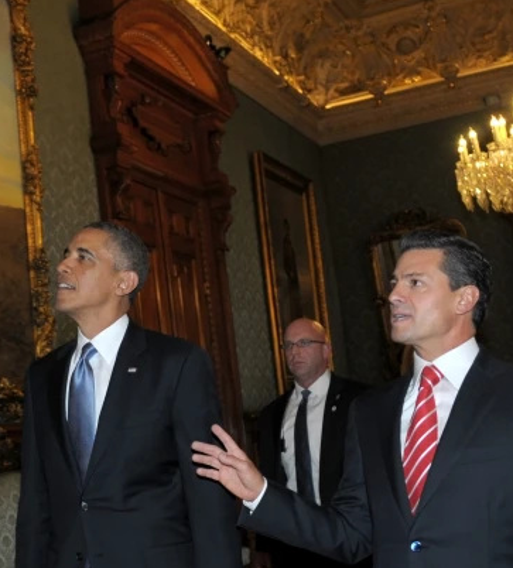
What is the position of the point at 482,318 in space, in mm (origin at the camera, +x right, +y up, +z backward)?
(566, -87, -2528)

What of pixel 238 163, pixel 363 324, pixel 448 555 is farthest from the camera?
pixel 363 324

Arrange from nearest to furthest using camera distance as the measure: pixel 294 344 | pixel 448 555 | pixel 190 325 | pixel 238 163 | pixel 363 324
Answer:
pixel 448 555
pixel 294 344
pixel 190 325
pixel 238 163
pixel 363 324

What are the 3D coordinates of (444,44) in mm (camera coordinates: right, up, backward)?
(2138, 2732, -11469)

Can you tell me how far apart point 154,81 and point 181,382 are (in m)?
5.38

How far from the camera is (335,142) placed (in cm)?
1212

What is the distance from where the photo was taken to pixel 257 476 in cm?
230

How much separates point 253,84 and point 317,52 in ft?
5.19

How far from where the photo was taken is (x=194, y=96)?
811 centimetres

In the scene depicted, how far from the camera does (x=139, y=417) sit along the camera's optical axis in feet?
8.40

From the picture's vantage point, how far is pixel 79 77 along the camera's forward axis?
22.6ft

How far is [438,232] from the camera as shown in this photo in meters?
2.51

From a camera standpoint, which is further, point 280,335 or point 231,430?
point 280,335

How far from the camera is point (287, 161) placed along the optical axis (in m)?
11.0

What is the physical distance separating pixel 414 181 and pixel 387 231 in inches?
27.1

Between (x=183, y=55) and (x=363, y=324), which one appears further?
(x=363, y=324)

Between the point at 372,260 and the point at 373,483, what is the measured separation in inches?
367

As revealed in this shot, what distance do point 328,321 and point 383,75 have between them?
2981mm

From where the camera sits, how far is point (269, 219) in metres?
10.1

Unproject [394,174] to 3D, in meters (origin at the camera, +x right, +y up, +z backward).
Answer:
(1.63, 1.29, -11.84)

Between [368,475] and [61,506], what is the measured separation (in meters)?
0.81

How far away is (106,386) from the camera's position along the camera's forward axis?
2.66 m

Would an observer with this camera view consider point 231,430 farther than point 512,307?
No
